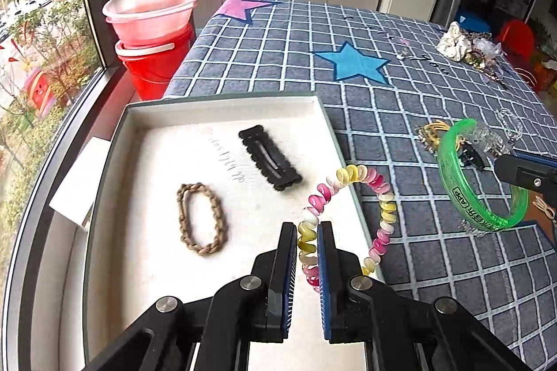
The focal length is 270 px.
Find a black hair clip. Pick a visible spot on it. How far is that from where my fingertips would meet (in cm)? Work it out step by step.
Where the fingertips would meet: at (307, 230), depth: about 13.1 cm
Black hair clip: at (266, 155), depth: about 25.1 cm
Ahead = object depth - fingertip depth = 25.1 - 13.1 = 12.0 cm
Right of the fingertips: about -3.8 cm
Down from the fingertips: about -3.9 cm
Straight-line distance = sqrt(ahead^2 + right^2 + down^2) = sqrt(12.0^2 + (-3.8)^2 + (-3.9)^2) = 13.2 cm
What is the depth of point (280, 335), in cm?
6.3
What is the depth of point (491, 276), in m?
0.202
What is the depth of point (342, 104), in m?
0.330
